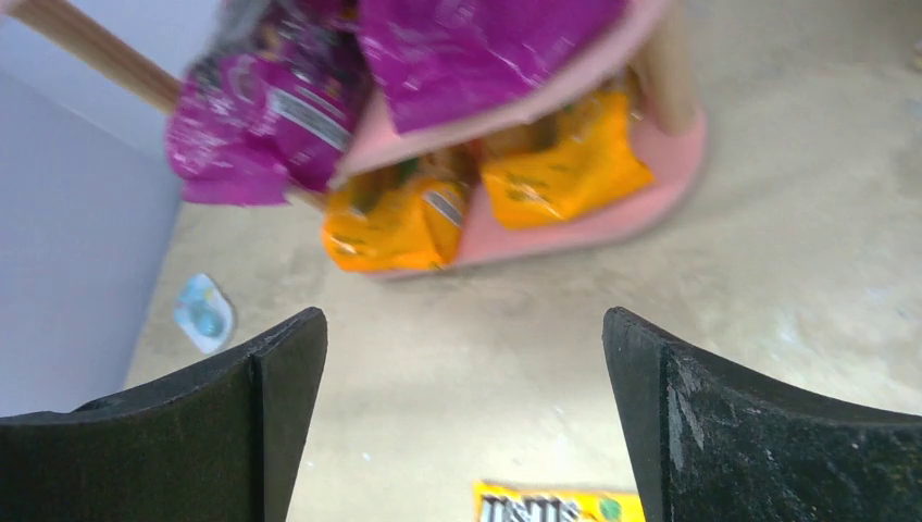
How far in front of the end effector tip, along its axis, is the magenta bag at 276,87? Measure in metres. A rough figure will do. The magenta bag at 276,87: 0.16 metres.
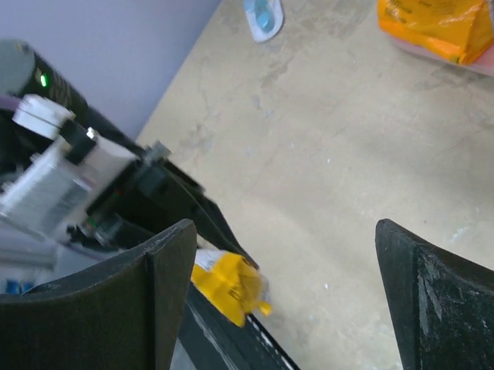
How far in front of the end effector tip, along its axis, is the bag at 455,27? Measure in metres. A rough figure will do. The bag at 455,27: 0.26 metres.
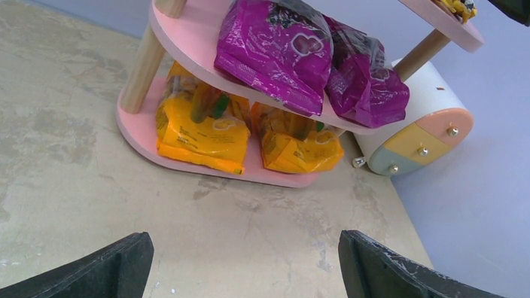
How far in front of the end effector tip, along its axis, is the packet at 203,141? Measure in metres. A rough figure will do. The packet at 203,141: 0.27 metres.
